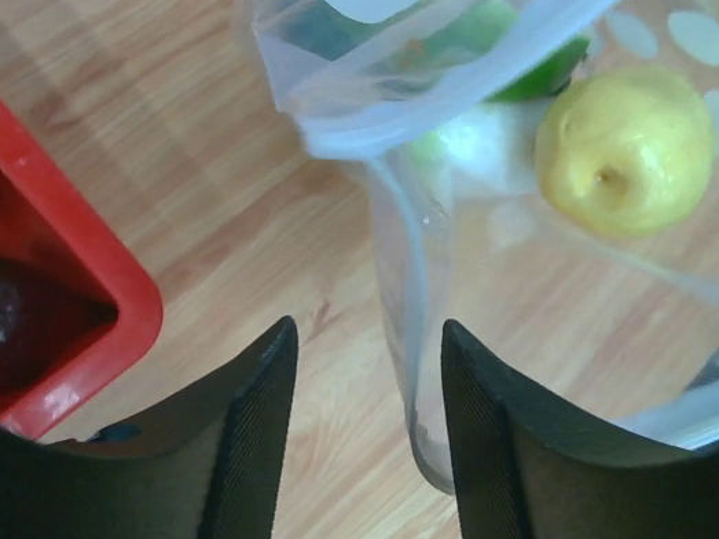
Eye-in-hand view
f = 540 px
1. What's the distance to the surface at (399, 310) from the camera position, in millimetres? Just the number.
297
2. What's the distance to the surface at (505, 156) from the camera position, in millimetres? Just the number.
315
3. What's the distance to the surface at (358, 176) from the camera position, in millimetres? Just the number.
294
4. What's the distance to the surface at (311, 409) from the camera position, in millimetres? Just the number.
279
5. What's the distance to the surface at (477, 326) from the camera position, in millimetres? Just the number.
312
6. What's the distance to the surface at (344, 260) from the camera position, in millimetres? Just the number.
289
